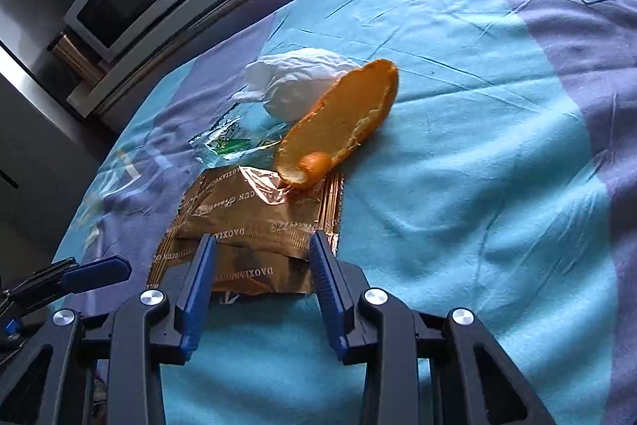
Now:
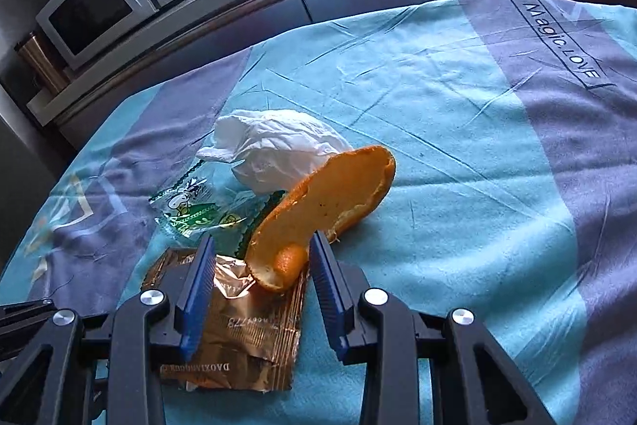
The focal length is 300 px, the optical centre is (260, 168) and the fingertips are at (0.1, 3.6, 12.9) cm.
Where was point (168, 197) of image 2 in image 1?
[208, 134]
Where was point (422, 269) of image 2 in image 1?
[439, 163]
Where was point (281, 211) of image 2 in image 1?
[303, 122]
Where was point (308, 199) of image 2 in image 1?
[326, 113]
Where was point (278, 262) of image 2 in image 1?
[304, 162]
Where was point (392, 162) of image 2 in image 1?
[394, 68]
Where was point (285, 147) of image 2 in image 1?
[306, 78]
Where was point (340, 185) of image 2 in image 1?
[354, 97]
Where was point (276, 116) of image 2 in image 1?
[296, 54]
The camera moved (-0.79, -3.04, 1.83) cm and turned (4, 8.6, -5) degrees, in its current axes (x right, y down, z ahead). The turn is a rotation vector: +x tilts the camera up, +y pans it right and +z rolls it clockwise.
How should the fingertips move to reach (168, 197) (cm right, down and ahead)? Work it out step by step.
Match in image 1: (208, 134)
Lens distortion: small
With the camera's turn undone = (208, 134) rotated by (-4, -8.6, 5) degrees = (163, 148)
Shift in y = 148 - 197 = -49 px
Pixels from centre = 148 - 168 = -20 px
Depth = (focal length * move down - pixels from centre * move ahead) / shift = (300 * (-3.04) - (-20) * 1.83) / (-49) = (-912 - (-36.6)) / (-49) = -875.4 / (-49) = 17.9 cm
Right of the camera: about -5.7 cm
Down from the camera: about 1.8 cm
Offset = (right, down, depth) - fingertips = (-5.7, 1.8, 17.9) - (0.1, 3.6, 12.9) = (-5.8, -1.8, 5.0) cm
Between the fingers? no
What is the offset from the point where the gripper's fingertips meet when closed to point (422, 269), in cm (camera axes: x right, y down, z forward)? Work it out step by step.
Match in image 1: (439, 163)
Lens distortion: too large to triangulate
Estimated depth: about 10.9 cm
Right of the camera: about 6.9 cm
Down from the camera: about 4.3 cm
Offset = (right, down, depth) - fingertips = (6.9, 4.3, 10.9) - (0.1, 3.6, 12.9) = (6.8, 0.7, -2.0) cm
Between the fingers? no
